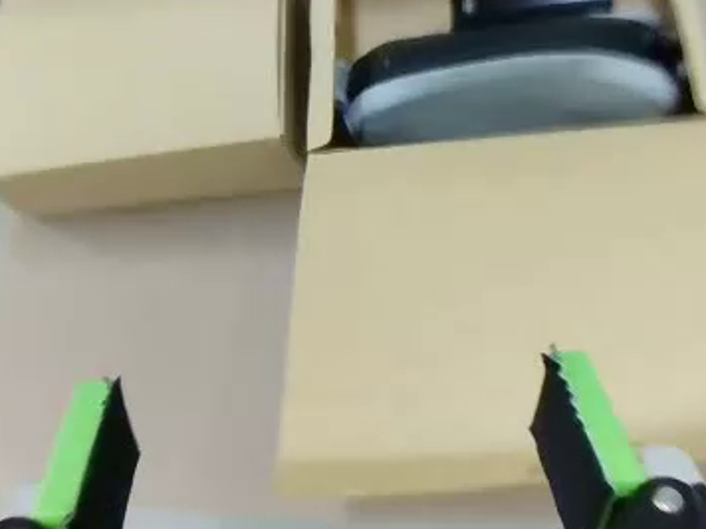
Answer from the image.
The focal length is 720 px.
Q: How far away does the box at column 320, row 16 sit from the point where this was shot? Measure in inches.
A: 17.0 in
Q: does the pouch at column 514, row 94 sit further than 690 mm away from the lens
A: no
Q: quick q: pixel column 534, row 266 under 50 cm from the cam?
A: yes
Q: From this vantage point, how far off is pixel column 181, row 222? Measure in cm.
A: 51.1 cm
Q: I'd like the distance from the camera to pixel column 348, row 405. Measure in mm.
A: 314 mm
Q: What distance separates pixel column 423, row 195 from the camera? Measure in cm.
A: 37.2 cm
